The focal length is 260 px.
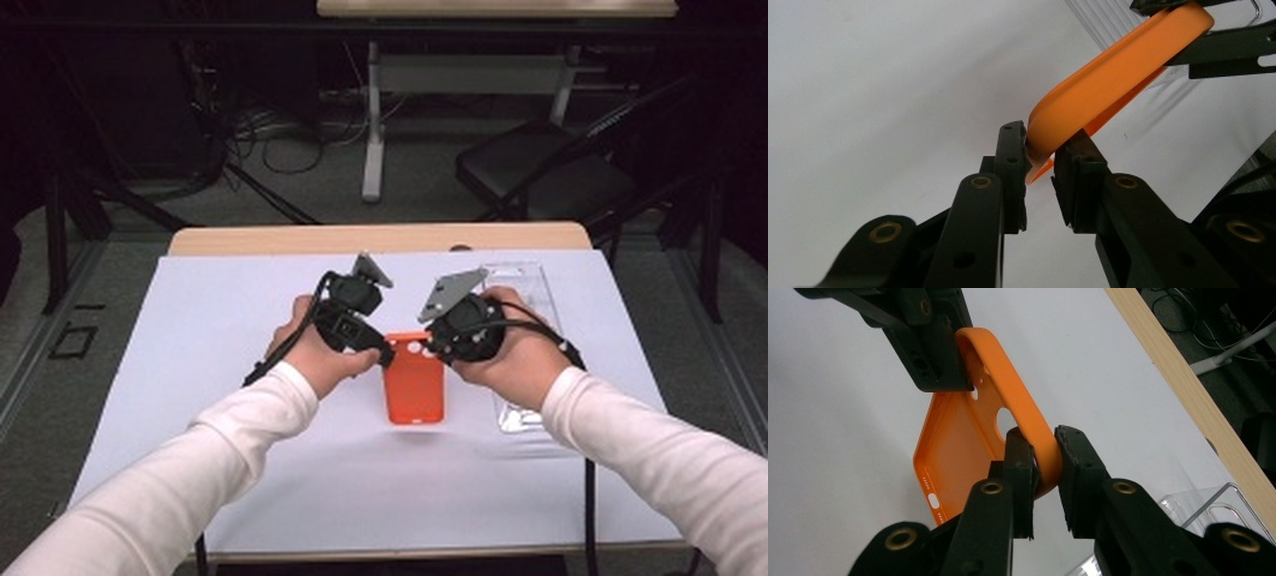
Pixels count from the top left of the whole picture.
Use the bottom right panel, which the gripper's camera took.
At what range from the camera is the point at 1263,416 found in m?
0.77

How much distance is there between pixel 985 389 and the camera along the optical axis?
99 millimetres

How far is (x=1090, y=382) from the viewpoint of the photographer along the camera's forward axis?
12.90 inches

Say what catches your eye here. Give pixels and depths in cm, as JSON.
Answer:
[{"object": "case", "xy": [965, 444], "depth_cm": 14.1}]

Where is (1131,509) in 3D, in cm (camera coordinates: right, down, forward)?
(2.6, 1.8, 6.0)

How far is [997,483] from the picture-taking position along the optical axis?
6.8 cm

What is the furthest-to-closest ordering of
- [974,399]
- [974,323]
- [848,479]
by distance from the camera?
[974,323]
[848,479]
[974,399]

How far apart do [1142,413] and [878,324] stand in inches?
12.61

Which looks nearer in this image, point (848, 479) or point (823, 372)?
point (848, 479)

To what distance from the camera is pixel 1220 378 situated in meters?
1.45

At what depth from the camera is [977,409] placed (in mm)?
112

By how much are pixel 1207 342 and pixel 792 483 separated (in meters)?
1.88

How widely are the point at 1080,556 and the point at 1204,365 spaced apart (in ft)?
5.11

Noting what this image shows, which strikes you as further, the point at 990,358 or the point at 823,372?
the point at 823,372

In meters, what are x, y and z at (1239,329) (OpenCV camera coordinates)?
(1.288, -0.603, 1.528)

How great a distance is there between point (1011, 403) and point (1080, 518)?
0.04 meters

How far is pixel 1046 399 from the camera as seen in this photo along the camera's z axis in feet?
0.98

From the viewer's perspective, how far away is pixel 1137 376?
35.4cm
